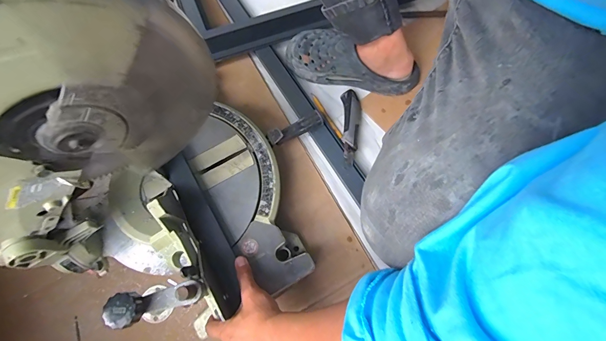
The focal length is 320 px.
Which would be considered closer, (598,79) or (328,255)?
(598,79)

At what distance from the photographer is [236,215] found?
1.710ft

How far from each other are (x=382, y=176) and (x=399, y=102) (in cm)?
46.3

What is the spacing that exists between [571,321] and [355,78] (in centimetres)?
56.7

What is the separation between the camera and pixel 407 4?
2.462ft

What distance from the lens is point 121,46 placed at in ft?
0.798

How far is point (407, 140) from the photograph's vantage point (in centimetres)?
25.8

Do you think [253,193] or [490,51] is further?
[253,193]

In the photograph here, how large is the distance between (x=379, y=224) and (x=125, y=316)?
0.990 ft

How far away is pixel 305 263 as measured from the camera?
1.618 ft

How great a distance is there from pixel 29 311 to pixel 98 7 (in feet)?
1.865

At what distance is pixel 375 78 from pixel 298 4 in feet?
0.728

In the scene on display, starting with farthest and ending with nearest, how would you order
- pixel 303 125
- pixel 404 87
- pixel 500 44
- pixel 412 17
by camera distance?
pixel 412 17 > pixel 404 87 > pixel 303 125 > pixel 500 44

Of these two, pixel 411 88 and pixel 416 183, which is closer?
pixel 416 183

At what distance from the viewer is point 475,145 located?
0.229 metres

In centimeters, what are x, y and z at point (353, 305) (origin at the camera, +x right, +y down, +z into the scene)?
(3.6, 9.8, 23.1)

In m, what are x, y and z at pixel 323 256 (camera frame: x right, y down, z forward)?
(0.037, 0.154, 0.573)

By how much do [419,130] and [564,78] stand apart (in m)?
0.118

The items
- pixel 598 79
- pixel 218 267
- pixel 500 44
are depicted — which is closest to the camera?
pixel 598 79

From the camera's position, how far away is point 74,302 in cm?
54.1

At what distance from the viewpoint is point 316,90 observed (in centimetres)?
67.2

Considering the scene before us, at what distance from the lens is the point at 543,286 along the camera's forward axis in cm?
13.7

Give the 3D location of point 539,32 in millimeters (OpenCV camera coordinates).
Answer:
(202, -118, 273)
